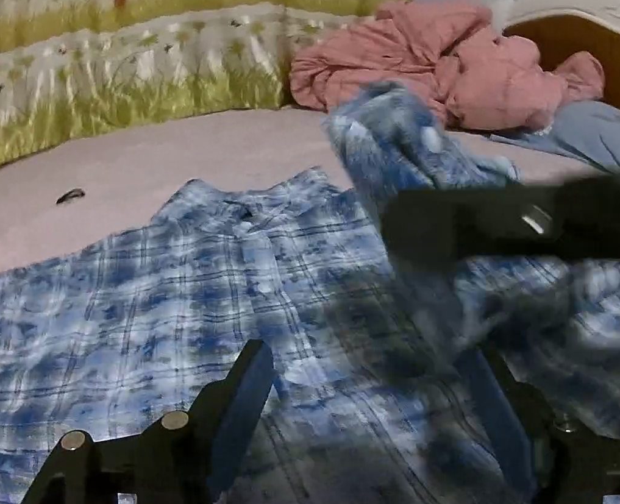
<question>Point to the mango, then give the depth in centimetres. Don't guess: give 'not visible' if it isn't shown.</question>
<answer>not visible</answer>
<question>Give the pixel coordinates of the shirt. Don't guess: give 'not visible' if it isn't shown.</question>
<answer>(137,306)</answer>
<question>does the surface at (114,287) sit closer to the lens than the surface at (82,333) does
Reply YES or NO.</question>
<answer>NO.</answer>
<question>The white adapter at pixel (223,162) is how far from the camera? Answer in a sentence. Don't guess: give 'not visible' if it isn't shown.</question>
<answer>not visible</answer>
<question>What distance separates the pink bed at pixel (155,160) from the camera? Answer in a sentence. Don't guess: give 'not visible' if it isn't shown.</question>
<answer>Seen from the camera, the pink bed at pixel (155,160) lies at a depth of 63.9 cm.</answer>
